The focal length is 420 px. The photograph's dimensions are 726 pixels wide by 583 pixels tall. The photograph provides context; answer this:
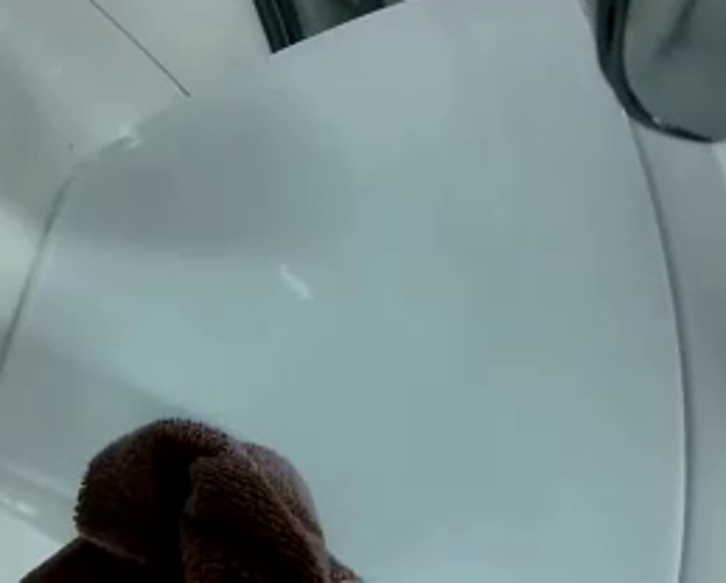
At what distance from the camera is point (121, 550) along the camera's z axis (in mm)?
78

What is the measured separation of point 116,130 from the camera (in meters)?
0.389

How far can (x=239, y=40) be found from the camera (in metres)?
0.623

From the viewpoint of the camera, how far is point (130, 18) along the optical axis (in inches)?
16.62

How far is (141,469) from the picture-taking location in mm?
84

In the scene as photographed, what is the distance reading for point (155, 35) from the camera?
1.499 feet

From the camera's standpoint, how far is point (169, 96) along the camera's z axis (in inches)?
18.40

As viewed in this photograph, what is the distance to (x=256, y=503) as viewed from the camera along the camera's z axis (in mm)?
82

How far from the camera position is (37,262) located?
0.282 meters
